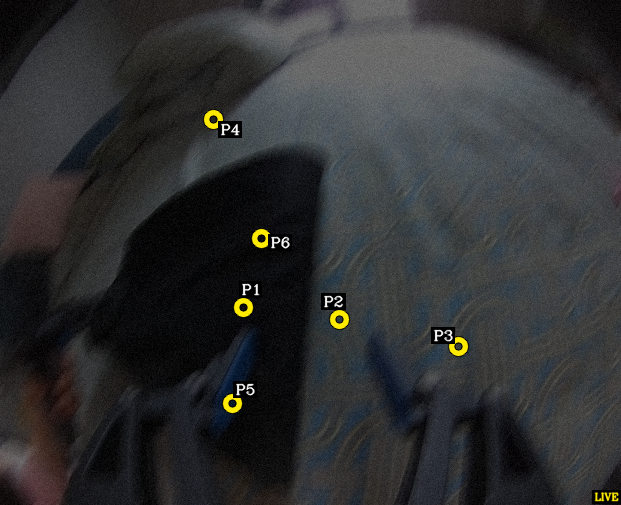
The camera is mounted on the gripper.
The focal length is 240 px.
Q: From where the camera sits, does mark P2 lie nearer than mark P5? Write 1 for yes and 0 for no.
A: 0
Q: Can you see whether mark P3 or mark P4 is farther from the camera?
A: mark P4
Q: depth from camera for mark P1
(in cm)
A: 15.1
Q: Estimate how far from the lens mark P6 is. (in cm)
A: 16.8
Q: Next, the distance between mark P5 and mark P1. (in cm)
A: 7.8
